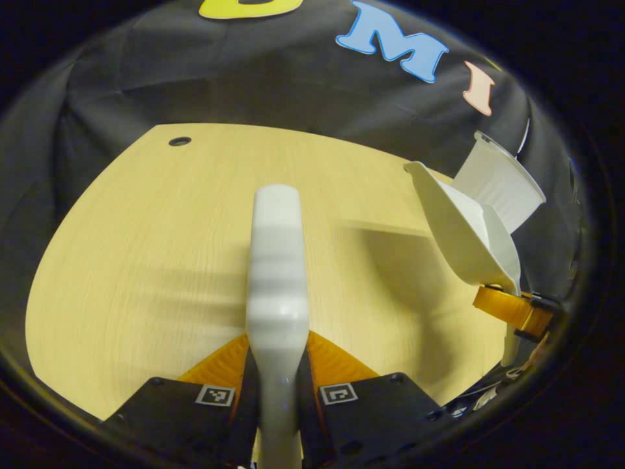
Question: The surface at [401, 249] and the small white broom seen at [277, 260]: distance (centimeters)? Leave out the unit.
Answer: 28.2

Question: Find the distance between the surface at [374, 269] and the camera. (Unit: centimeters) Leave out the unit.
Answer: 29.6

Question: how far away is the small white broom seen at [277, 260] from the camera in this shot
(Unit: centimeters) Leave out the unit.
Answer: 12.3

Question: How far is the wooden table seen at [132, 247] from where the picture was taken (centimeters)? Leave out the unit.
Answer: 20.5

Question: What's the z-distance of the surface at [328, 208] from the camera (centimeters)? Leave out the unit.
Answer: 35.4

Question: Need depth of the surface at [280, 148] from the camera. (Unit: centimeters) Leave out the unit.
Answer: 45.4

Question: Can you tell if the surface at [401, 249] is closer to the camera than the surface at [394, 314]? (Y/N)
Answer: N

Question: Looking at this photo, what's the depth of the surface at [179, 357] (centimeters)? Leave out the unit.
Answer: 14.9

